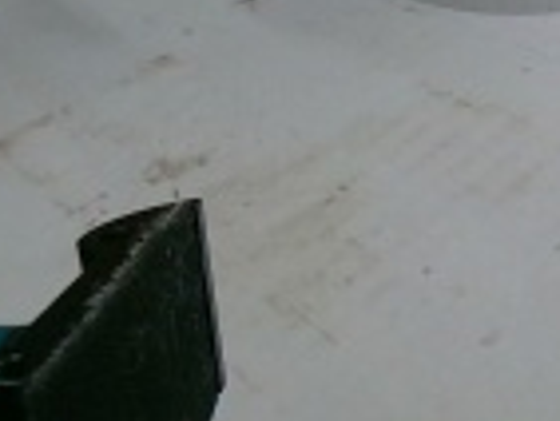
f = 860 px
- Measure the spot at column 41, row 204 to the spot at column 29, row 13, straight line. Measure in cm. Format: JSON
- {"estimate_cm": 15.0}
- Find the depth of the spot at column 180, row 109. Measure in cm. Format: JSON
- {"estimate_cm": 33.3}
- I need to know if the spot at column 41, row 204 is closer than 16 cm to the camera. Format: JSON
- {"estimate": false}
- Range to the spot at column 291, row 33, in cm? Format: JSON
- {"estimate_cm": 35.6}
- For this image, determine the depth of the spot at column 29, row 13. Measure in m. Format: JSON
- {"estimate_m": 0.426}
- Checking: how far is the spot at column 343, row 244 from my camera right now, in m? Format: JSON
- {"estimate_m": 0.252}
